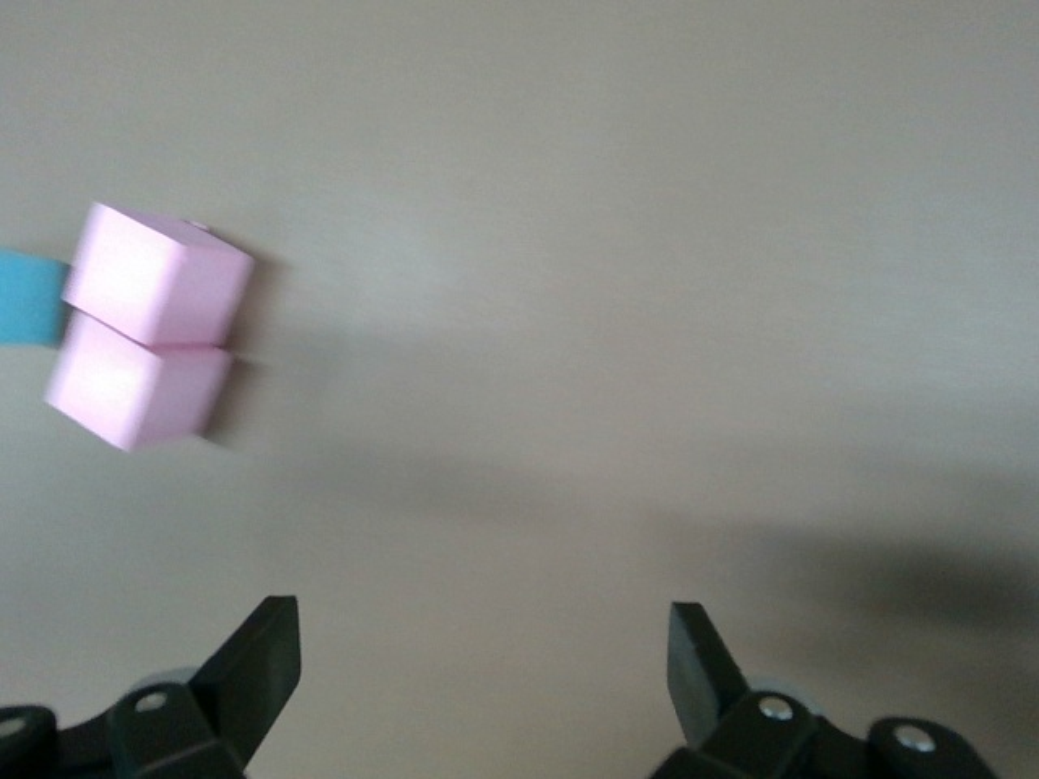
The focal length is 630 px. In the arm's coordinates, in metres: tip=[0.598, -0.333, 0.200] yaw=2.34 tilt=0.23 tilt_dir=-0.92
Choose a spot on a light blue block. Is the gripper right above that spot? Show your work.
Light blue block: at (30, 279)
Going straight down, the gripper lands at: (587, 481)
Offset right in the image ≈ -0.378 m
Offset up in the image ≈ 0.132 m
Image right, in the arm's axes = (cos(yaw), sin(yaw)) = (cos(2.34), sin(2.34)) = (-0.696, 0.718)
Image up, in the arm's axes = (-sin(yaw), cos(yaw)) = (-0.718, -0.696)
Move = offset right · image right + offset up · image up = -0.378 · (-0.696, 0.718) + 0.132 · (-0.718, -0.696) = (0.168, -0.363) m
Goal = tip + move = (0.598, -0.333) + (0.168, -0.363) = (0.766, -0.696) m
Length of the move = √(0.168² + (-0.363)²) = 0.400 m
Lined up (within 0.02 m)? 0.400 ≥ 0.02, so no
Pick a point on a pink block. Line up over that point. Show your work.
Pink block: at (159, 279)
Going straight down, the gripper lands at: (587, 481)
Offset right in the image ≈ -0.233 m
Offset up in the image ≈ 0.120 m
Image right, in the arm's axes = (cos(yaw), sin(yaw)) = (cos(2.34), sin(2.34)) = (-0.696, 0.718)
Image up, in the arm's axes = (-sin(yaw), cos(yaw)) = (-0.718, -0.696)
Move = offset right · image right + offset up · image up = -0.233 · (-0.696, 0.718) + 0.120 · (-0.718, -0.696) = (0.076, -0.251) m
Goal = tip + move = (0.598, -0.333) + (0.076, -0.251) = (0.674, -0.584) m
Length of the move = √(0.076² + (-0.251)²) = 0.262 m
Lined up before moving (within 0.02 m)? 0.262 ≥ 0.02, so no
